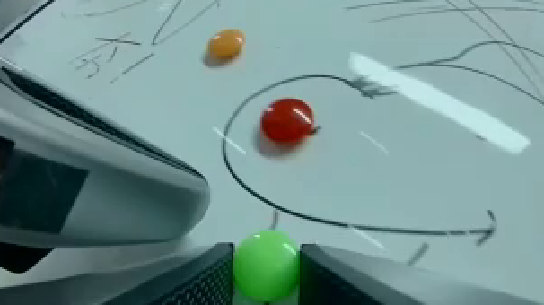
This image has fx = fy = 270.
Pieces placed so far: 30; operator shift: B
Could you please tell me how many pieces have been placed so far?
30 pieces

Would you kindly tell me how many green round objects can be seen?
There is one green round object.

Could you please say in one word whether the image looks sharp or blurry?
Blurry

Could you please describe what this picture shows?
A gripper holds a shiny green round object near a white surface with dark drawn lines, where a red and an orange round object also sit.

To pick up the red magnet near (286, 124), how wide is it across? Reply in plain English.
The red magnet near (286, 124) is roughly 29 mm across.

